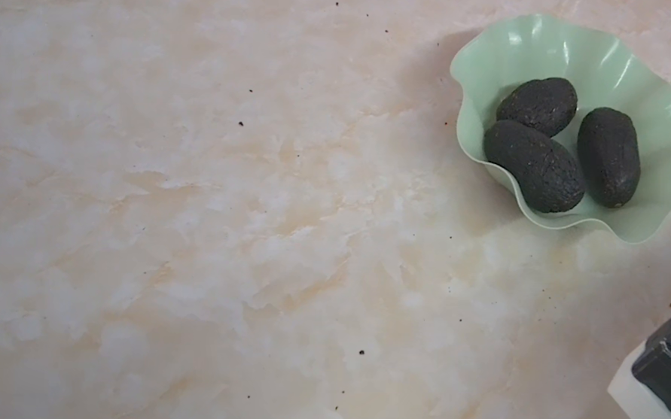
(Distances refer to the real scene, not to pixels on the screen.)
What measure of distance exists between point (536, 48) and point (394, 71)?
13.5 cm

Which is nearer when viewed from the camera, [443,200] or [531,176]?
[531,176]

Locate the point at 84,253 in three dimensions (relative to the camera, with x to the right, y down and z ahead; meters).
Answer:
(-0.152, 0.028, 0.377)

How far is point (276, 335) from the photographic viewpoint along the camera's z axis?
1.152ft

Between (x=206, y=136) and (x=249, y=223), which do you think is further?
(x=206, y=136)

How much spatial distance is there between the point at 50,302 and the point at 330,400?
0.579ft

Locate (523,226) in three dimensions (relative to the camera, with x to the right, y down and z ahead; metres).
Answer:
(0.160, 0.013, 0.405)

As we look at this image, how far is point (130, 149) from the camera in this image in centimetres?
42.0

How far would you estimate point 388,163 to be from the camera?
430mm

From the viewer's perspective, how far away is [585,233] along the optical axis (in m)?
0.405

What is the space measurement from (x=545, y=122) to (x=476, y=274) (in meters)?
0.143

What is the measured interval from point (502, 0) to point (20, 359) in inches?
20.54

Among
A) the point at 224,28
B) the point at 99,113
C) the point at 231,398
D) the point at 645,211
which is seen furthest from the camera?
the point at 224,28

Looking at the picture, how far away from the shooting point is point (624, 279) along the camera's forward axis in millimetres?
383

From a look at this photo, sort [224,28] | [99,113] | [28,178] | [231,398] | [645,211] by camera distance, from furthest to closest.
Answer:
1. [224,28]
2. [99,113]
3. [28,178]
4. [645,211]
5. [231,398]

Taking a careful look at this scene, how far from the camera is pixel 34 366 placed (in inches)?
13.32

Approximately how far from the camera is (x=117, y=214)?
392 millimetres

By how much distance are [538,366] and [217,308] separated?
0.225 meters

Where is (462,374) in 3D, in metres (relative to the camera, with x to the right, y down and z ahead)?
(0.089, 0.108, 0.339)

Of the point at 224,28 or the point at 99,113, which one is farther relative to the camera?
the point at 224,28

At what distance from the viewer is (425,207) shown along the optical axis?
40.9 cm

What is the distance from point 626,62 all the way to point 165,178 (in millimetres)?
408

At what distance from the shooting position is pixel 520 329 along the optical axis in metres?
0.357
